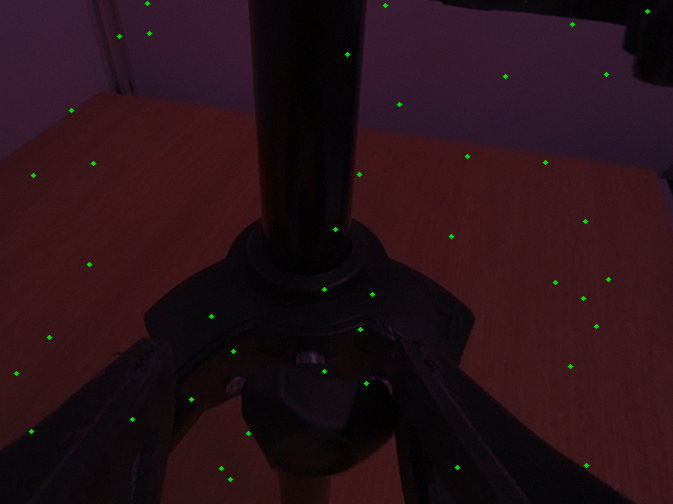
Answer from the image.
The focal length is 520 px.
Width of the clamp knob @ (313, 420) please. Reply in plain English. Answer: I'd estimate 0.026 meters.
